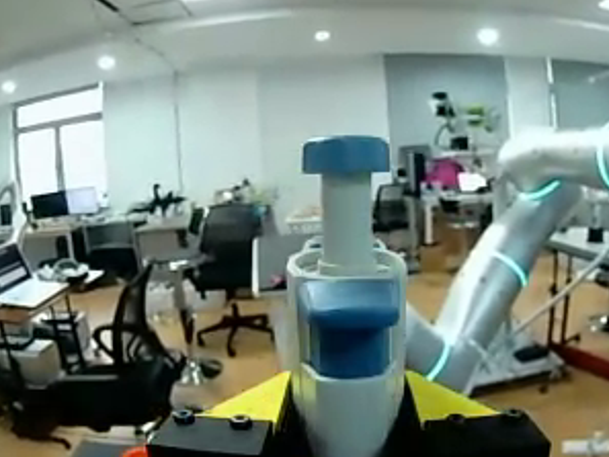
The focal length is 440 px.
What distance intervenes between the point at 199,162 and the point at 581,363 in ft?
14.94

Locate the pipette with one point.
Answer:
[345,296]

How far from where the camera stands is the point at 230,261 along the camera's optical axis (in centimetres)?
312.5

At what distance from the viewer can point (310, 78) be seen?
509.5 centimetres

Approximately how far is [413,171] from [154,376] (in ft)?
13.85

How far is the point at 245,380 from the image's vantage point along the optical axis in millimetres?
2510

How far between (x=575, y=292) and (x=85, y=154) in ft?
19.51

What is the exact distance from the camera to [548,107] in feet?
16.86

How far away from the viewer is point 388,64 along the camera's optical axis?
5084mm

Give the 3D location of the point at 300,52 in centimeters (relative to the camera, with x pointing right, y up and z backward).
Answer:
(-7.6, 209.2, -489.3)

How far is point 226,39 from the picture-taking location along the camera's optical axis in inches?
160.79

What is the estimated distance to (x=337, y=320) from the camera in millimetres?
81

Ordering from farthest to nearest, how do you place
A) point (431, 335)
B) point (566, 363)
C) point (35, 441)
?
point (566, 363)
point (35, 441)
point (431, 335)

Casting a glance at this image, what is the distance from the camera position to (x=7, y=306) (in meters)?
1.67

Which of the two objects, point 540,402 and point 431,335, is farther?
point 540,402

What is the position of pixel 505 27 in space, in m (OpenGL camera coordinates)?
(2.056, 2.098, -3.839)

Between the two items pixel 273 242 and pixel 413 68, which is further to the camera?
pixel 413 68

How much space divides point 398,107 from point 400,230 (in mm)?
1545
